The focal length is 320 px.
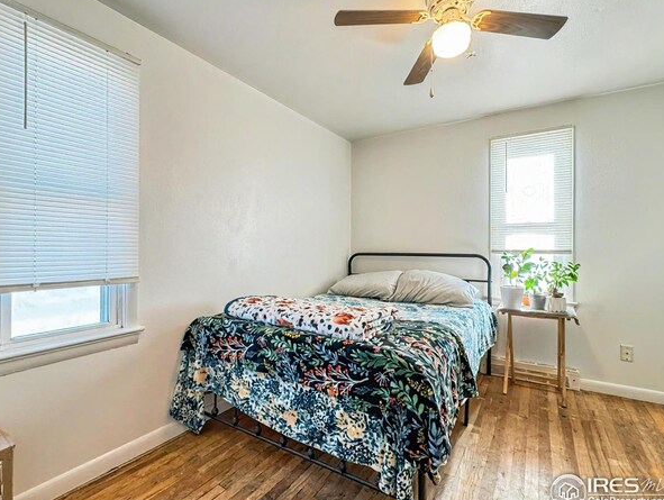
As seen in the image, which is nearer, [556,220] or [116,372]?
[116,372]

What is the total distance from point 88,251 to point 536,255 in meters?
3.31

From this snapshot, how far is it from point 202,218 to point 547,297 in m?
2.73

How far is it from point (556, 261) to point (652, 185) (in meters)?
0.85

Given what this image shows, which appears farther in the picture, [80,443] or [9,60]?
[80,443]

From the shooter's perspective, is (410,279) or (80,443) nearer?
(80,443)

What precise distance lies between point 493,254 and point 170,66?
9.86 ft

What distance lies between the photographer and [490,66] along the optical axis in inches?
88.2

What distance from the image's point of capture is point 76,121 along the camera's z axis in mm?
1525

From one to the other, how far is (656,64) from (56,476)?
14.0 feet

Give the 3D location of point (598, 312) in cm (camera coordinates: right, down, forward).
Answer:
(220, 52, 270)

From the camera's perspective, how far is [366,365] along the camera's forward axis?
4.38 feet

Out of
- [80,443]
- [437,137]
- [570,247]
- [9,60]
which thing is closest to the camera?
[9,60]

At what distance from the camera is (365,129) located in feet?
11.4

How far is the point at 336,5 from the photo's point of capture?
1649 millimetres

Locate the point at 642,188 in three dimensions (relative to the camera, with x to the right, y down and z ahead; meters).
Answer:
(2.42, -0.48, 2.54)

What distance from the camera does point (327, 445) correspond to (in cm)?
147

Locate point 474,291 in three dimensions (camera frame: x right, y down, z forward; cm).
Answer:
(124, 36, 283)

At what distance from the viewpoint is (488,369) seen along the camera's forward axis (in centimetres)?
303

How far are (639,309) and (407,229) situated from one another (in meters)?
1.99

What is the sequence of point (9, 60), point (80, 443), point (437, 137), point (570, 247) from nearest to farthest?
point (9, 60), point (80, 443), point (570, 247), point (437, 137)

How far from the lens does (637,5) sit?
1646mm

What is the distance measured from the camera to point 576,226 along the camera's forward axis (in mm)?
2749
